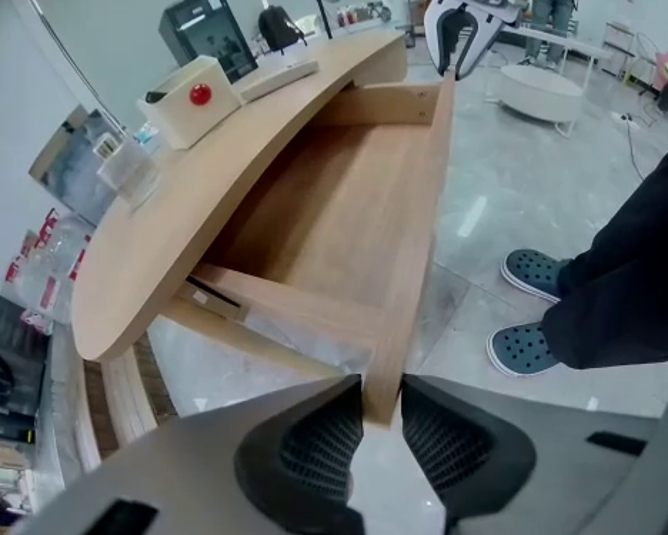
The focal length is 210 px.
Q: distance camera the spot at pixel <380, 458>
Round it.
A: ~38 cm.
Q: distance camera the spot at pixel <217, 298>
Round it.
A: ~23 cm.
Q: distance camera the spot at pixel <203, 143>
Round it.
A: ~27 cm.
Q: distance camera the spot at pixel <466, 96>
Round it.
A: ~93 cm.
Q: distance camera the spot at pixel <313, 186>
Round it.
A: ~26 cm.
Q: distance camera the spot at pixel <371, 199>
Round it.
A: ~23 cm.
